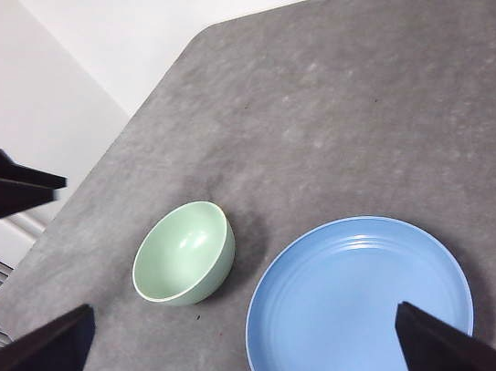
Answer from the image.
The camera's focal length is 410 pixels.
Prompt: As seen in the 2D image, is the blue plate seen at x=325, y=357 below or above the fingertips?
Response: below

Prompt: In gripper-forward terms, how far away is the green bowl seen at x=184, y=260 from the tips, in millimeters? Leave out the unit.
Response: 376

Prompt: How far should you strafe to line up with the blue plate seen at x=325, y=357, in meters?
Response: 0.07 right

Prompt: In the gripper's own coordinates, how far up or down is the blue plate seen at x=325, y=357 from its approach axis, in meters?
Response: 0.18 down

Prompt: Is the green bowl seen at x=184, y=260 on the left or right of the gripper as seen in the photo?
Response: left

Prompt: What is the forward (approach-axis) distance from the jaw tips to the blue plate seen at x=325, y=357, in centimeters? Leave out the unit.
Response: 19

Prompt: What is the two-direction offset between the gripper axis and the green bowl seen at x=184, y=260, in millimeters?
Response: 79 left, then 174 down

